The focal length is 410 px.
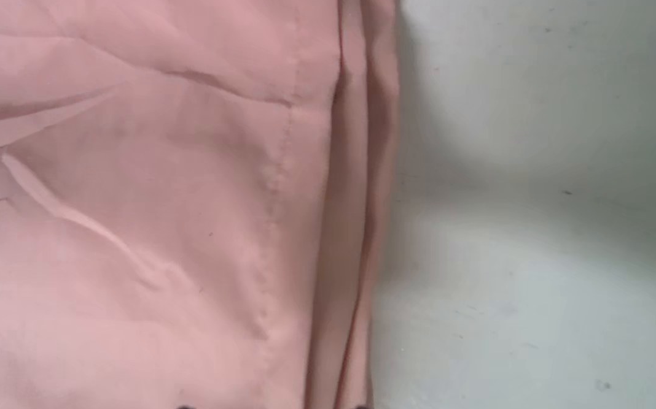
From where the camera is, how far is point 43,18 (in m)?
0.19

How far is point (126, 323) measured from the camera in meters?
0.15

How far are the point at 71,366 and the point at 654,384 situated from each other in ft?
0.72

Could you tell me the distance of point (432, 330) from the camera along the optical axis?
17.5cm

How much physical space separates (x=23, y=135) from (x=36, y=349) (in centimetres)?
10.1

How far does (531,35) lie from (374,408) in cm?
15.1

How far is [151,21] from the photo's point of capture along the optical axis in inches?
6.97

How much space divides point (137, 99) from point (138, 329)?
0.09 meters

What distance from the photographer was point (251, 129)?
6.51 inches

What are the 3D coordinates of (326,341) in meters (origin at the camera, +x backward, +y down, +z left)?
(-0.151, 0.046, 0.002)

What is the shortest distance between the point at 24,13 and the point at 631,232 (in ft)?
0.94

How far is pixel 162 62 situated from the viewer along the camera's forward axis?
0.18 m

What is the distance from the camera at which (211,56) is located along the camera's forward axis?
0.565 feet

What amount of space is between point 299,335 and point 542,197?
10.0 cm

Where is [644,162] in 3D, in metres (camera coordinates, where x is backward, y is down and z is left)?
(-0.156, -0.014, -0.105)

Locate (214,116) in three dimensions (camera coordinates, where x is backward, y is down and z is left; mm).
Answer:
(-167, -35, 48)

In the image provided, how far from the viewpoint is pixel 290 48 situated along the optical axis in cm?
16.6

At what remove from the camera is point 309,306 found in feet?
0.48
